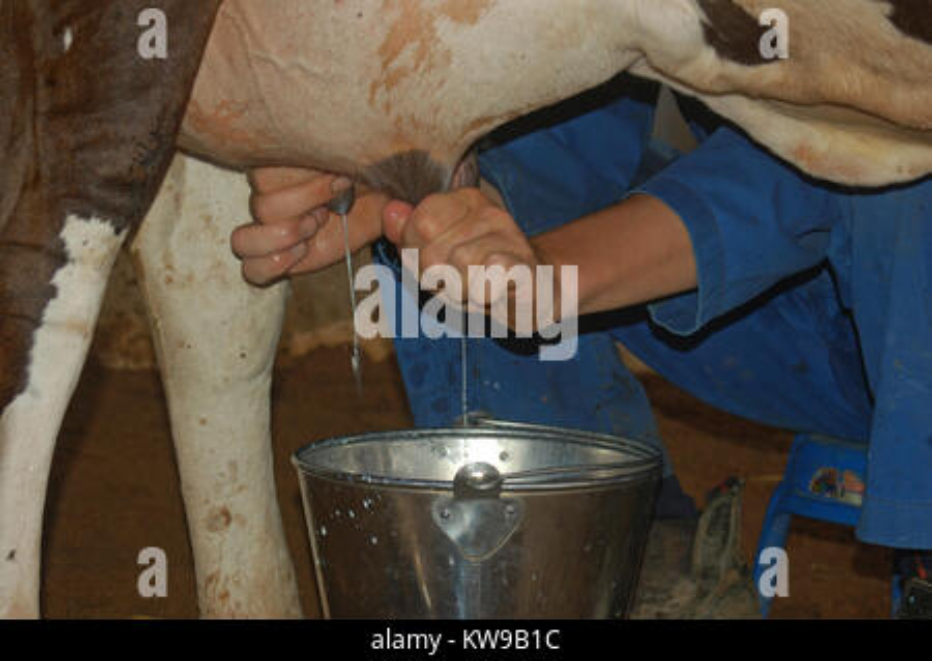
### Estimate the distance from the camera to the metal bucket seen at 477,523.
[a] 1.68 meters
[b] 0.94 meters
a

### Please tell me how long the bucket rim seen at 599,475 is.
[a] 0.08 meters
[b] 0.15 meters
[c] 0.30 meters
c

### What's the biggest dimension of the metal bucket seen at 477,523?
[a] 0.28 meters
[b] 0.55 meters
a

